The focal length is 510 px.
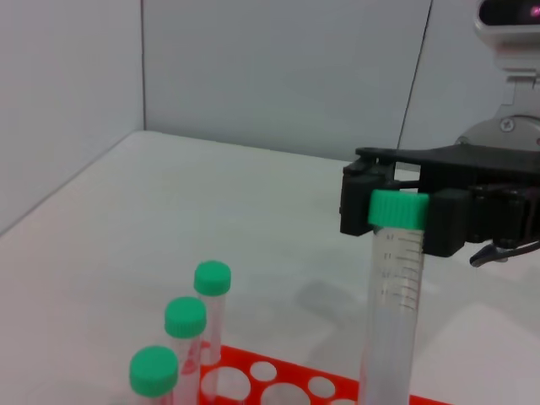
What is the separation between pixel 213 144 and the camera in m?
0.744

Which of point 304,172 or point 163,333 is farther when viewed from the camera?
point 304,172

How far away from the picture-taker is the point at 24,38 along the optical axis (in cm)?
46.6

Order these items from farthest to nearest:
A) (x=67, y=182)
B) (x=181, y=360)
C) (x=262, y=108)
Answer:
(x=262, y=108)
(x=67, y=182)
(x=181, y=360)

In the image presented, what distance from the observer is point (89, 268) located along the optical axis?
46.1 centimetres

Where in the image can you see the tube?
(396, 294)

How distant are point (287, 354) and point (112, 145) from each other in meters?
0.414

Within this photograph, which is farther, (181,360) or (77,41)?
(77,41)

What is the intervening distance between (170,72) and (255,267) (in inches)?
14.39

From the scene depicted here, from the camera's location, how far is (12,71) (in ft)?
1.501

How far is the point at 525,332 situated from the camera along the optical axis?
0.456 metres

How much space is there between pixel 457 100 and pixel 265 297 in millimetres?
423

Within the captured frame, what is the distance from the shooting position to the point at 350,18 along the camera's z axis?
2.199 ft

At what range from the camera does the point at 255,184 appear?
0.647m

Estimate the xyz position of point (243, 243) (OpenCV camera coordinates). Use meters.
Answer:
(-0.021, 0.040, 0.525)

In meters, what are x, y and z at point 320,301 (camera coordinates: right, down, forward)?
(0.050, 0.087, 0.458)

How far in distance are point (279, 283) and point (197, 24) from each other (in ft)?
1.311

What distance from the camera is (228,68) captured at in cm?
71.8
